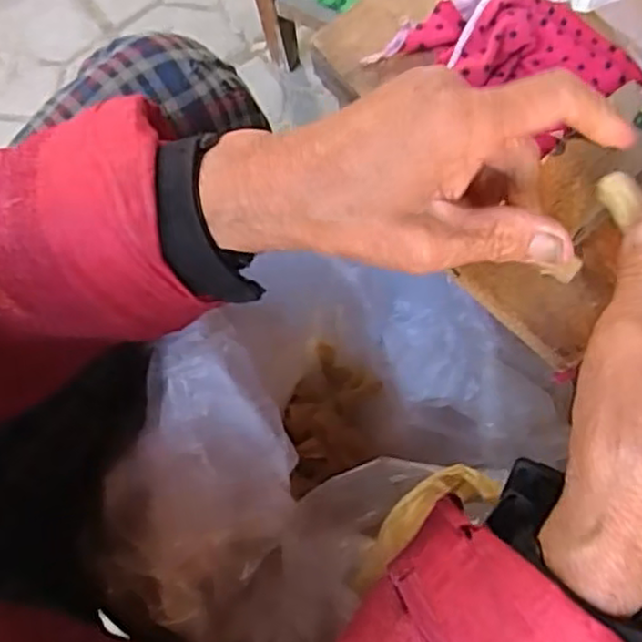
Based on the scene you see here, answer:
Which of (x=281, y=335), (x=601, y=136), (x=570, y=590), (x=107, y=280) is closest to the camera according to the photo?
(x=570, y=590)

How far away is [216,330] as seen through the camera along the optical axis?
37.3 centimetres

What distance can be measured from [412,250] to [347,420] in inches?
13.07

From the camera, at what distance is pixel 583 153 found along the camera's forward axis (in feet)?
1.076

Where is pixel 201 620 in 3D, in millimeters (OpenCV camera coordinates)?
(-63, 160, 387)

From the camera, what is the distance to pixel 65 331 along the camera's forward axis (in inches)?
11.94

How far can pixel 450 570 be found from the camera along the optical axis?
262 millimetres

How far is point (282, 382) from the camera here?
0.544 meters

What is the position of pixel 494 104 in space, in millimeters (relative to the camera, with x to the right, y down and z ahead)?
(61, -77, 238)

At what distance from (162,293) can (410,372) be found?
248mm

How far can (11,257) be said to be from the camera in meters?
0.289

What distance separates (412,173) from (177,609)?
0.267 meters

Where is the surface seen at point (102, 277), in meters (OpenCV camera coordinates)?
(-0.083, -0.017, 0.280)

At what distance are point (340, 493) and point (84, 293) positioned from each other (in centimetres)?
19.3

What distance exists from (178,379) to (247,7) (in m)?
0.679

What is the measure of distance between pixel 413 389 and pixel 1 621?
0.277 m

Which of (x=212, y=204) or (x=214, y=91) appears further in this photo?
(x=214, y=91)

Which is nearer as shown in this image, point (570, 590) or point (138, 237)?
point (570, 590)

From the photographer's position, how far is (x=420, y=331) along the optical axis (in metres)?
0.489

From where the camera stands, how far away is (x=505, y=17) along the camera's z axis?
1.112 feet

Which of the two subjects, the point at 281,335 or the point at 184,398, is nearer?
the point at 184,398

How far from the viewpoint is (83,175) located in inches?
10.87

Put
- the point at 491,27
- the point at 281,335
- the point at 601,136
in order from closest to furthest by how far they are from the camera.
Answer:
the point at 601,136 → the point at 491,27 → the point at 281,335
